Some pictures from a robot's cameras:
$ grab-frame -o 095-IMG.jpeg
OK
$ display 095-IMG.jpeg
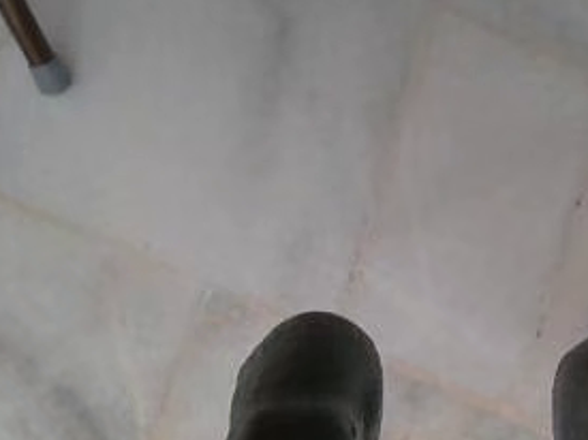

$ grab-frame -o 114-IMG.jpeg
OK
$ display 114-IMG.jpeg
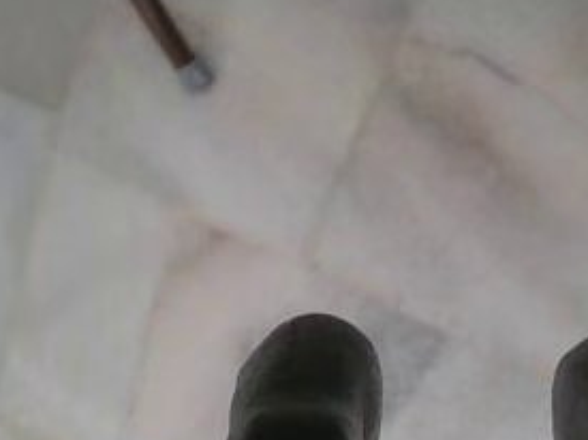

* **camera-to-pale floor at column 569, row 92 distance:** 0.63 m
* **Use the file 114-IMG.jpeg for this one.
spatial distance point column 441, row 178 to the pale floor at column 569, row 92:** 0.11 m
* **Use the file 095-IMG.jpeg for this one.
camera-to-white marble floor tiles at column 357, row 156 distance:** 0.64 m
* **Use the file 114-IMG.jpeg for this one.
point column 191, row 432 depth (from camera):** 0.73 m
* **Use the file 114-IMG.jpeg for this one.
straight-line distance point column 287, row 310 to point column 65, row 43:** 0.32 m
